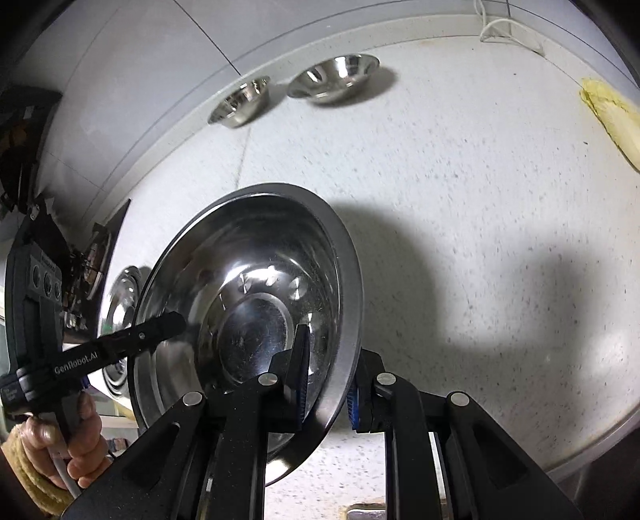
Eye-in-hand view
Between point (253,414) and point (125,314), the one lying at greater depth is point (125,314).
Between point (481,266) and point (251,95), the one lying at greater depth is point (251,95).
Between point (349,355) and point (263,305), the one lying at greater depth is point (263,305).
By my estimate, point (376,319) is 15 cm from the camera.
